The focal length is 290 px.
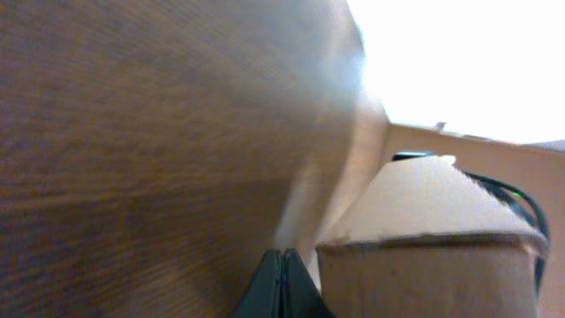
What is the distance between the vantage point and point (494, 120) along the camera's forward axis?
22.49 inches

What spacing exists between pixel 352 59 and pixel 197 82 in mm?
231

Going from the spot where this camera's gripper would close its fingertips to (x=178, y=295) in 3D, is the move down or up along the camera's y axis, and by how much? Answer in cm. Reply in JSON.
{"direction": "down", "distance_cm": 2.1}

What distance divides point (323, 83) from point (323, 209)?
14.9 cm

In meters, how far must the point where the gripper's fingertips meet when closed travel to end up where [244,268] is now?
0.08

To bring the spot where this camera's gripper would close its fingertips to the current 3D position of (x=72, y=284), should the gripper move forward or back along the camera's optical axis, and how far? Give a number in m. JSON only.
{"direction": "back", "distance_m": 0.021}

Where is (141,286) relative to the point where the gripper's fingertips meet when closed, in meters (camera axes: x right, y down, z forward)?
(-0.047, 0.009, 0.001)

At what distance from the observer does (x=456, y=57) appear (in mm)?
318

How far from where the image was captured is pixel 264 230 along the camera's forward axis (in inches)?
7.12

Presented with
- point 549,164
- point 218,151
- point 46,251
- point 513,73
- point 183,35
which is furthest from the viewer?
point 549,164

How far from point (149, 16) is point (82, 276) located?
73 millimetres

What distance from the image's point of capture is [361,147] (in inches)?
18.36

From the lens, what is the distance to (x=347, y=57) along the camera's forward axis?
0.28 metres

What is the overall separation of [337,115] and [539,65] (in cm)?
22.1

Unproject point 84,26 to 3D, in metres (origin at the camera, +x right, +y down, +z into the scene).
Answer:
(-0.045, -0.030, 0.064)

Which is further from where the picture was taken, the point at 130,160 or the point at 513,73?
the point at 513,73

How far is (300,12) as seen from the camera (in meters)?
0.16

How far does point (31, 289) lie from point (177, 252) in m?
0.05

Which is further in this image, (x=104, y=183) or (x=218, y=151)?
(x=218, y=151)

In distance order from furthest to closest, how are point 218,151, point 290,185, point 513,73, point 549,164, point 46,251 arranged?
point 549,164, point 513,73, point 290,185, point 218,151, point 46,251

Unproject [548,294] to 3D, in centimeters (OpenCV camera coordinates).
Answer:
(66.4, 33.6, 71.1)

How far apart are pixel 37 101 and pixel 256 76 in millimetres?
89

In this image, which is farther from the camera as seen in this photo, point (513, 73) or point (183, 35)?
point (513, 73)

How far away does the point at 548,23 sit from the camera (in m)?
0.22

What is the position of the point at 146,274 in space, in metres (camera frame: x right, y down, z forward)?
(-0.047, 0.039, 0.097)

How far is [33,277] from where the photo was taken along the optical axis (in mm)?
65

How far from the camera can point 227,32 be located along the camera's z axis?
0.11 m
